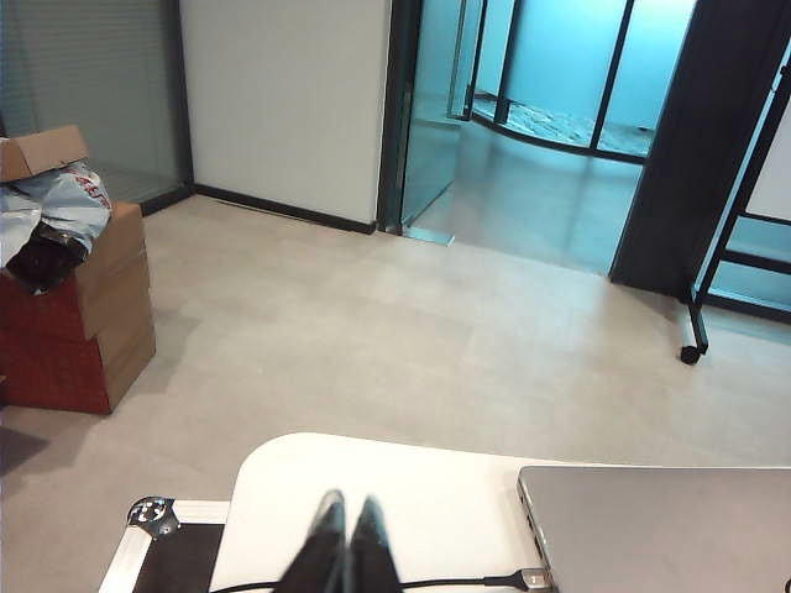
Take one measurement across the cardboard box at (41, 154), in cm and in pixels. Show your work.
Physical size ≈ 7.5 cm
Opposite edges: (37, 133), (45, 171)
Size in the image = √((45 − 37)² + (171 − 133)²) = 39 px
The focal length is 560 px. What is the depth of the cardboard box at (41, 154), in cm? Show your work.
Distance from the camera = focal length × physical size / size in the image = 560 × 7.5 / 39 = 107.7 cm
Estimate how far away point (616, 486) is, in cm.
41.3
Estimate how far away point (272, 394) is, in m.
1.551
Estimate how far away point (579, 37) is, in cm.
333.7
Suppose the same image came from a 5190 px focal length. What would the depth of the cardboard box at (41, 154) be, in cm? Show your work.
Distance from the camera = focal length × physical size / size in the image = 5190 × 7.5 / 39 = 998.1 cm
